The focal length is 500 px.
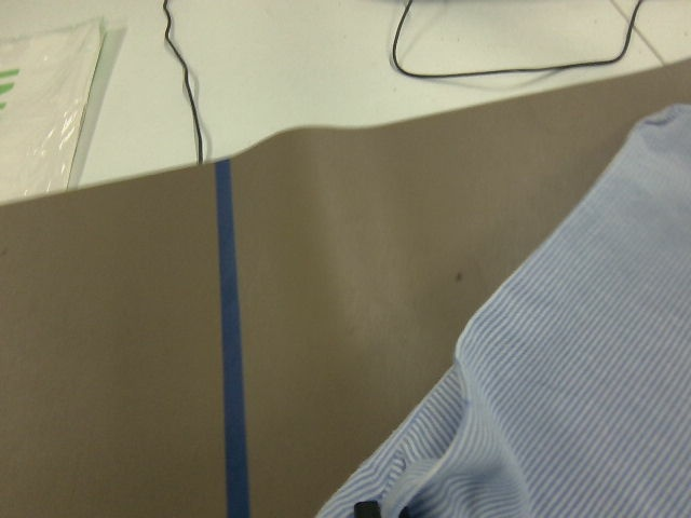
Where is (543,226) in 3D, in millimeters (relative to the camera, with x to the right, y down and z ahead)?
(107, -19, 272)

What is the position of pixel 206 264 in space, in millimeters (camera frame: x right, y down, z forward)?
(-77, 2, 279)

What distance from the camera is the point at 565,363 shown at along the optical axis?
0.218 meters

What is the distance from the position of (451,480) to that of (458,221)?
0.141m

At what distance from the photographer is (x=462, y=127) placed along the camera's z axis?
31.6cm

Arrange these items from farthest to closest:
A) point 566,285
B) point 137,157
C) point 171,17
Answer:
point 171,17
point 137,157
point 566,285

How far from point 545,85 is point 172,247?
0.388 m

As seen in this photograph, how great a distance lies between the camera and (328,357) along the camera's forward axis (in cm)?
24.3

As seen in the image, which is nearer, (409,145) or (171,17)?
(409,145)

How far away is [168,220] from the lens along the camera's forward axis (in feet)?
0.977

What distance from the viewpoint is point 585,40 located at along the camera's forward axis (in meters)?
0.513

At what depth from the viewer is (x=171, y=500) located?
0.216m

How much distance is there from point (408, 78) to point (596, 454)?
0.405m

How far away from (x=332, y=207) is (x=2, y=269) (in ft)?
0.637

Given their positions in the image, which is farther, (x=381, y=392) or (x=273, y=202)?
(x=273, y=202)

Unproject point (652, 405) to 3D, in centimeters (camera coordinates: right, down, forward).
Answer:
(12.8, 6.0, 20.9)

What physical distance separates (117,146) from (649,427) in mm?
484

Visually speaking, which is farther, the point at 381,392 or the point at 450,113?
the point at 450,113

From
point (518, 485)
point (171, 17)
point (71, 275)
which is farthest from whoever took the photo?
point (171, 17)

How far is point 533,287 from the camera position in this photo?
0.766ft

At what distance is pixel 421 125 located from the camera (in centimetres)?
32.0

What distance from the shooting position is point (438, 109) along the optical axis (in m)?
0.480

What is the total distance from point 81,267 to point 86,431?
0.315 ft
